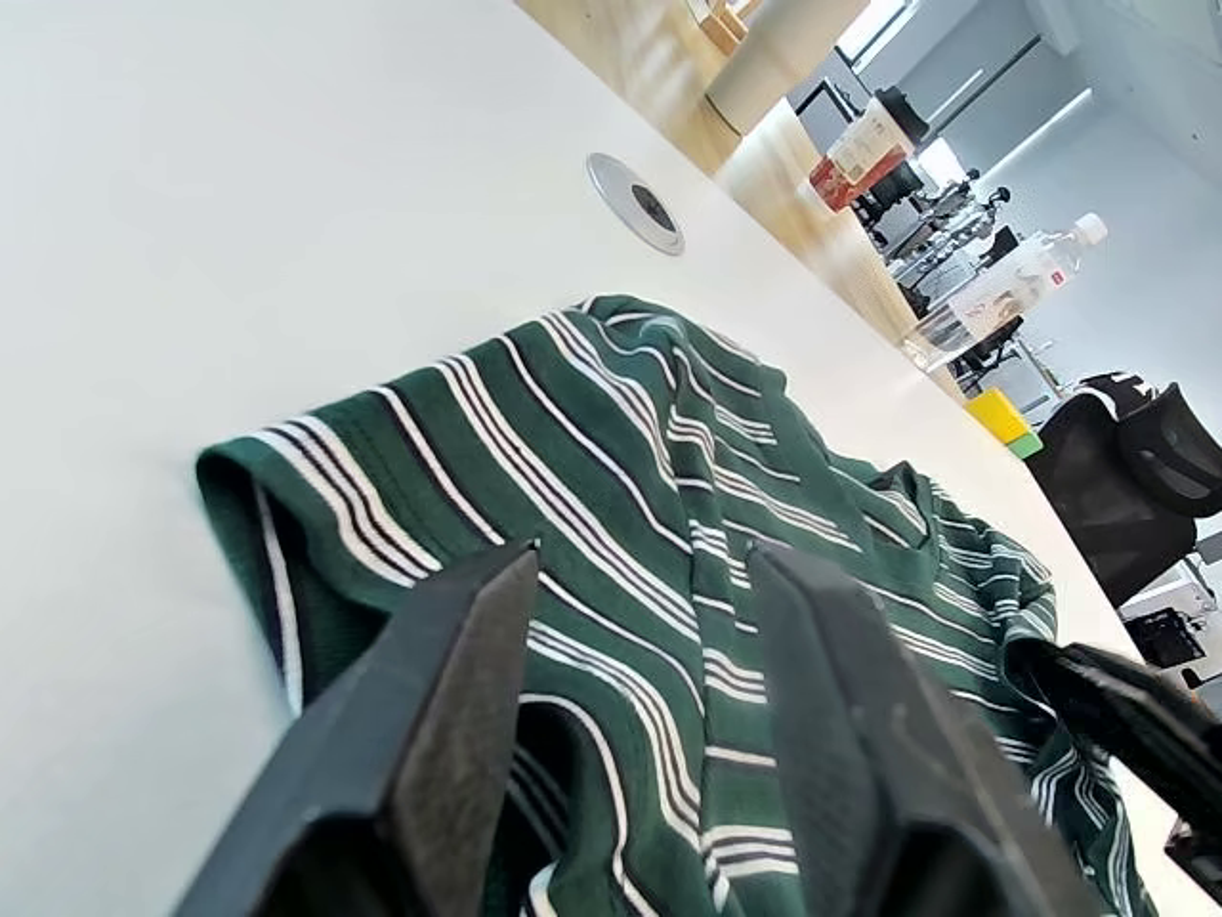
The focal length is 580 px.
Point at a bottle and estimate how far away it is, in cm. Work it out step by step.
Location: (1045, 262)
Edges: (990, 267), (1022, 312)
Size in pixels = sqrt((1022 - 990)^2 + (312 - 267)^2) = 55 px
True size ≈ 5.7 cm
Distance = focal length * true size / size in pixels = 580 * 5.7 / 55 = 60.1 cm
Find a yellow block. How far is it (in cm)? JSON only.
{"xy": [1003, 425], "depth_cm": 64.7}
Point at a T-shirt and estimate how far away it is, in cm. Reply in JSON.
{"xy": [617, 434], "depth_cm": 16.3}
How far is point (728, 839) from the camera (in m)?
0.125
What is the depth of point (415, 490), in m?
0.115
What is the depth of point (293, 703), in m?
0.089
